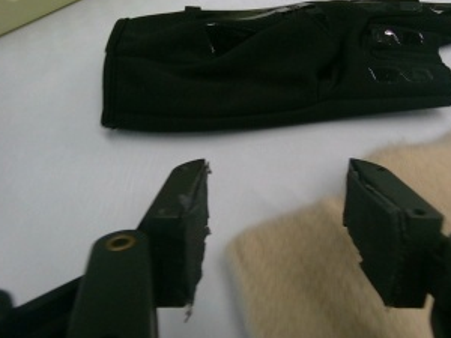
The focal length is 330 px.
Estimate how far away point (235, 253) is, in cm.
12.0
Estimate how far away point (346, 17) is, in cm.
18.0
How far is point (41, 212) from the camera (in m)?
0.149
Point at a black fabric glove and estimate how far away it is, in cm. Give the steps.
Location: (316, 60)
Opposite edges: (105, 73), (439, 57)
Apparent span = √((439 − 105)² + (73 − 57)²) = 334 px
Physical span ≈ 18.1 cm
Depth = focal length × physical span / apparent span = 330 × 18.1 / 334 = 17.9 cm
